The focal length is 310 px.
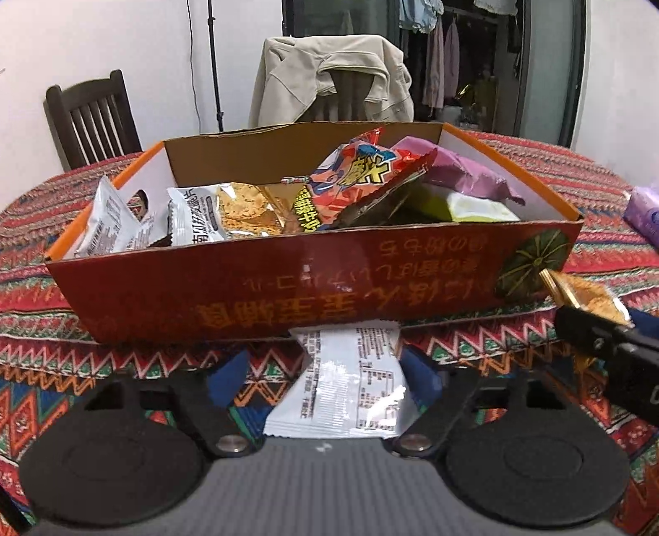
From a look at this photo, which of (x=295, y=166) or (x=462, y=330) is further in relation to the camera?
(x=295, y=166)

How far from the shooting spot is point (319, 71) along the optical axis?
2.988 feet

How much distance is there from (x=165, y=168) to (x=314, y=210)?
0.211 metres

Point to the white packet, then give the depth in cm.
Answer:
(339,385), 12.6 cm

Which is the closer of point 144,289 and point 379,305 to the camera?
point 144,289

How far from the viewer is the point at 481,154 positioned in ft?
0.846

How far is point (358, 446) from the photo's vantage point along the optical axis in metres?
0.059

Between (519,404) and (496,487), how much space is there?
0.119 ft

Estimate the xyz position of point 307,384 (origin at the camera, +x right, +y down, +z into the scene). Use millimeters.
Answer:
(-9, 50, 128)

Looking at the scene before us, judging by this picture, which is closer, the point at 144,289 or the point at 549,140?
the point at 144,289

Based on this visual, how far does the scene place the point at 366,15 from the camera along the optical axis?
56.97 inches

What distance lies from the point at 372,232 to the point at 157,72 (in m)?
1.432

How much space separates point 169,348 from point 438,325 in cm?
16.0

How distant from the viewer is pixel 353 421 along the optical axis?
113mm

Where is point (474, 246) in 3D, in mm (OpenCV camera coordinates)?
(73, -11, 145)

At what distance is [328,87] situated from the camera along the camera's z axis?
0.950m

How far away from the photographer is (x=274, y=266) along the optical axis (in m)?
0.137

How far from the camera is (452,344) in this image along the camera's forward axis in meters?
0.166
